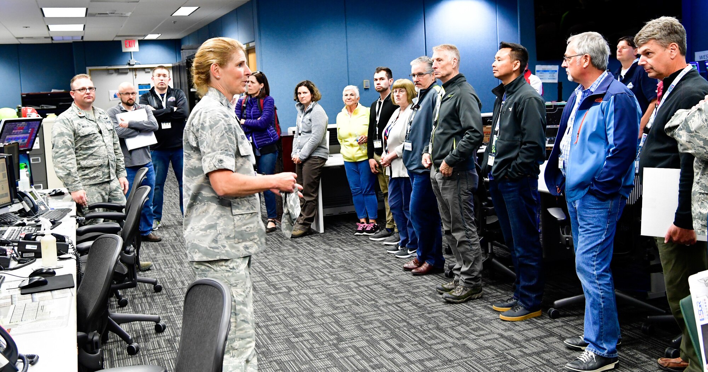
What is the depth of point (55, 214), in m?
3.58
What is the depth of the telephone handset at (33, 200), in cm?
360.5
